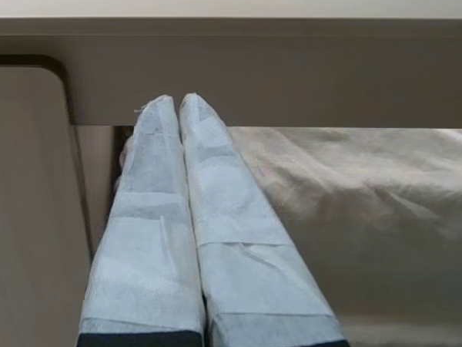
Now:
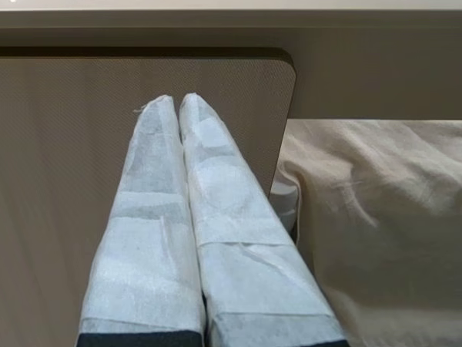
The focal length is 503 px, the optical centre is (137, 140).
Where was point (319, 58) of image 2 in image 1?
[85, 66]
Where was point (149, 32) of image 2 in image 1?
out of view
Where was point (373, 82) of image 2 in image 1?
[148, 89]
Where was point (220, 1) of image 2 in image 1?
out of view
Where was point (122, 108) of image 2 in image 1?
out of view
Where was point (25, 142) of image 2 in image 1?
out of view
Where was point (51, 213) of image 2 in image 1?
out of view
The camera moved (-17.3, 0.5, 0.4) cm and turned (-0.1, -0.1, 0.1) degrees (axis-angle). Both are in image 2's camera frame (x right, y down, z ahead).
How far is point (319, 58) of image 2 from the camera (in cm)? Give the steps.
Same point in image 1: (85, 66)
Lens distortion: small
Without the rotation = (85, 66) rotated by (0.1, 0.1, -0.1) degrees = (86, 65)
Disparity in x = 86 - 319 = -233 px
Pixels from centre = 86 - 137 = -51 px
Depth = (focal length * move right - pixels from centre * move ahead) / disparity = (503 * (-17.3) - (-51) * 0.4) / (-233) = (-8701.9 - (-20.4)) / (-233) = -8681.5 / (-233) = 37.3 cm
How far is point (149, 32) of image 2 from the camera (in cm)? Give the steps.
Same point in image 1: out of view, so can't triangulate
Estimated depth ≈ 36.1 cm
